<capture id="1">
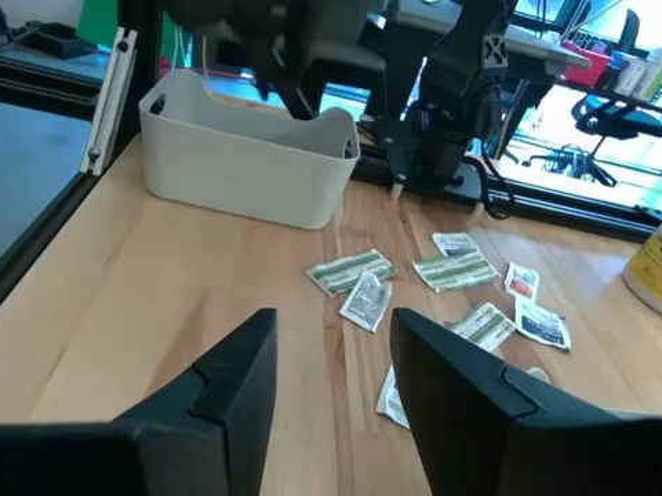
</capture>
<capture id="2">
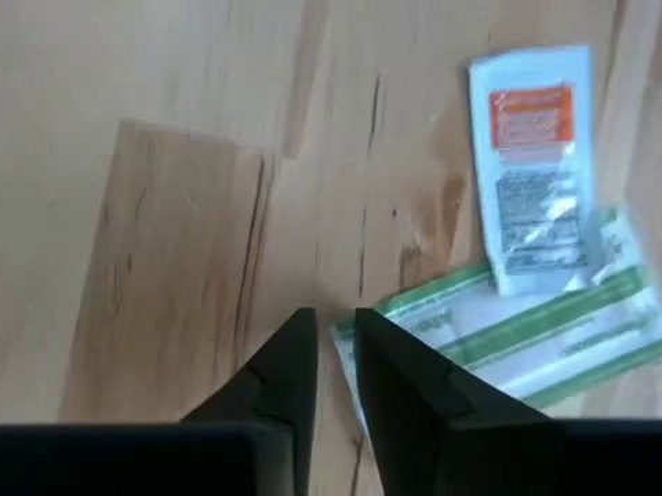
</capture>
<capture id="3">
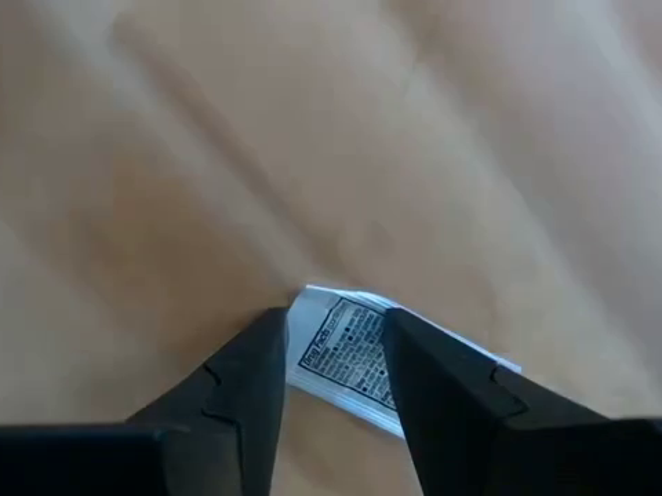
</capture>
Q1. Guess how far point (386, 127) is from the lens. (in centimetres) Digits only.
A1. 9.9

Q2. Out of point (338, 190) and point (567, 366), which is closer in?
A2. point (338, 190)

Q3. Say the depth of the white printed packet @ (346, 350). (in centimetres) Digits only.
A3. 10.8

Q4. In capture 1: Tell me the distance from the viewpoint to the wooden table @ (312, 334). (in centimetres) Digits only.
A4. 32.6

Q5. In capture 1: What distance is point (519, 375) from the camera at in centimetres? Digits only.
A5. 7.3

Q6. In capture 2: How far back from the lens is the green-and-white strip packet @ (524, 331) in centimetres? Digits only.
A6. 11.9

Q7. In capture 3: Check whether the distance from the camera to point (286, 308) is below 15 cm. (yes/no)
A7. Yes.

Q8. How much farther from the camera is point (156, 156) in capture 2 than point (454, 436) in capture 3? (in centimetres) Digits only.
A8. 3.5

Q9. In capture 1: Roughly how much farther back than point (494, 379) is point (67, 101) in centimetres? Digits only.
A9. 42.7

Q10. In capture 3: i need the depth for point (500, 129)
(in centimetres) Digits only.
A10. 10.5

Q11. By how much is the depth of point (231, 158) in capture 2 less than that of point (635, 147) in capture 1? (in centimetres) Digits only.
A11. 329.5

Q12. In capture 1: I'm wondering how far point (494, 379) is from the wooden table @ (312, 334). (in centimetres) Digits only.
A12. 26.2

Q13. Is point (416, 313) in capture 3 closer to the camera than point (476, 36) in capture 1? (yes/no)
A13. Yes.

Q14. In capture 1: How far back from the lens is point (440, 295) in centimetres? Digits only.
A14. 40.8

